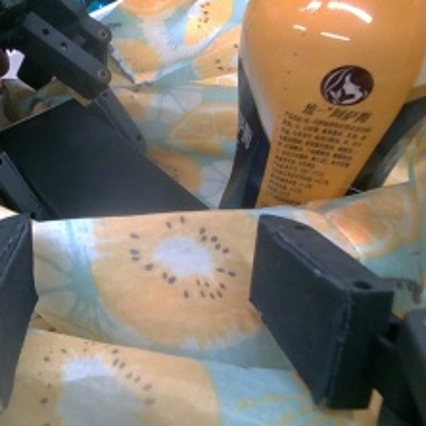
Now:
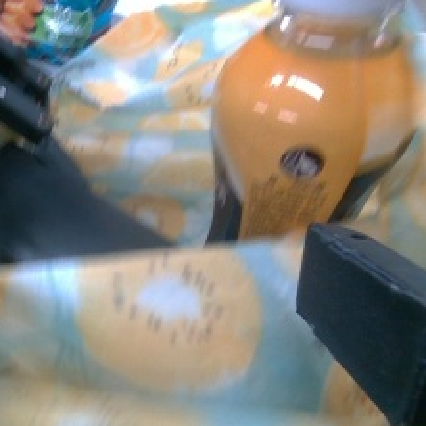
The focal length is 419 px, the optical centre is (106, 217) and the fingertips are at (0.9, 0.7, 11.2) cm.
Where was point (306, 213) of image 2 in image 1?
[345, 148]
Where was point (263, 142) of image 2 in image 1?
[300, 66]
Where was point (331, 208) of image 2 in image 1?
[375, 140]
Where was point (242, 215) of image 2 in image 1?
[269, 155]
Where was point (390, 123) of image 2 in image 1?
out of view
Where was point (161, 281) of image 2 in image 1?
[177, 236]
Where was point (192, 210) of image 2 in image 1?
[208, 163]
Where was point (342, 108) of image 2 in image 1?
[400, 17]
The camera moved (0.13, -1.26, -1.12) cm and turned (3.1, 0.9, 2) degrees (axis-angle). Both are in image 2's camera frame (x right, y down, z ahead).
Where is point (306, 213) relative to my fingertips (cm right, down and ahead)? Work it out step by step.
In image 1: (345, 148)
Lens distortion: small
With the camera's turn undone = (345, 148) rotated by (-3.1, -0.9, -2) degrees = (332, 164)
Disparity in y = 164 - 213 = -49 px
Pixels from centre = 164 - 217 = -53 px
Depth = (focal length · move down - pixels from centre · move ahead) / disparity = (419 · (-1.26) - (-53) · (-1.12)) / (-49) = (-527.94 - 59.36) / (-49) = -587.3 / (-49) = 12.0 cm
Right of the camera = (x - centre x) · depth / focal length = (306 - 106) · 12.0 / 419 = 5.7 cm
Down from the camera = (y - centre y) · depth / focal length = (213 - 217) · 12.0 / 419 = -0.1 cm
Offset = (right, down, depth) - fingertips = (5.7, -0.1, 12.0) - (0.9, 0.7, 11.2) = (4.8, -0.8, 0.8) cm
If I closed now, would that point be between the fingertips? maybe
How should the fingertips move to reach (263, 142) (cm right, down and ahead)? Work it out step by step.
In image 1: (300, 66)
Lens distortion: small
With the camera's turn undone = (300, 66) rotated by (-3.1, -0.9, -2) degrees = (284, 86)
Disparity in y = 86 - 142 = -56 px
Pixels from centre = 86 - 217 = -131 px
Depth = (focal length · move down - pixels from centre · move ahead) / disparity = (419 · (-1.26) - (-131) · (-1.12)) / (-56) = (-527.94 - 146.72) / (-56) = -674.66 / (-56) = 12.0 cm
Right of the camera = (x - centre x) · depth / focal length = (263 - 106) · 12.0 / 419 = 4.5 cm
Down from the camera = (y - centre y) · depth / focal length = (142 - 217) · 12.0 / 419 = -2.1 cm
Offset = (right, down, depth) - fingertips = (4.5, -2.1, 12.0) - (0.9, 0.7, 11.2) = (3.6, -2.8, 0.8) cm
If I closed now, would that point be between the fingertips? no
